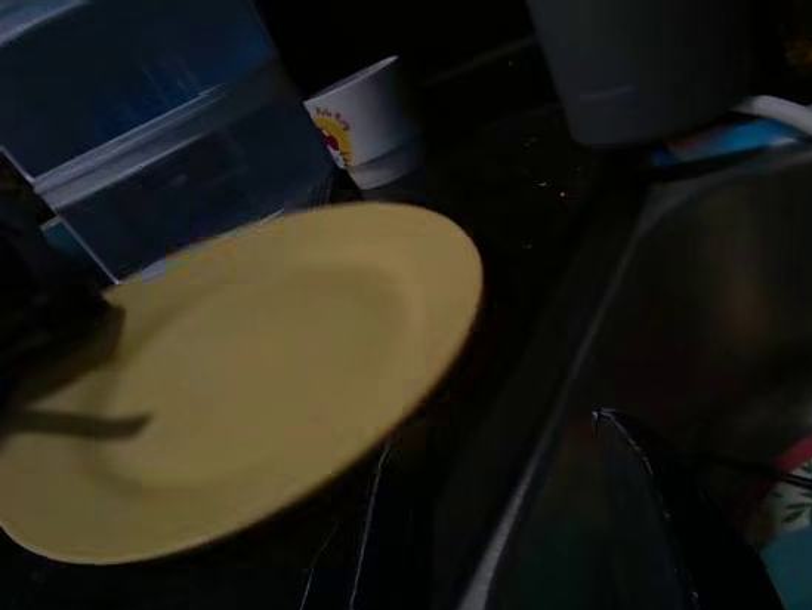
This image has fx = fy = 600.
- what depth is the plate at (x=346, y=339) at
In cm, please. A rough figure will do.
- About 24 centimetres.
- What's the grasp width for the cup at (x=370, y=126) (cm)? A rough figure will do.
- About 7 centimetres.
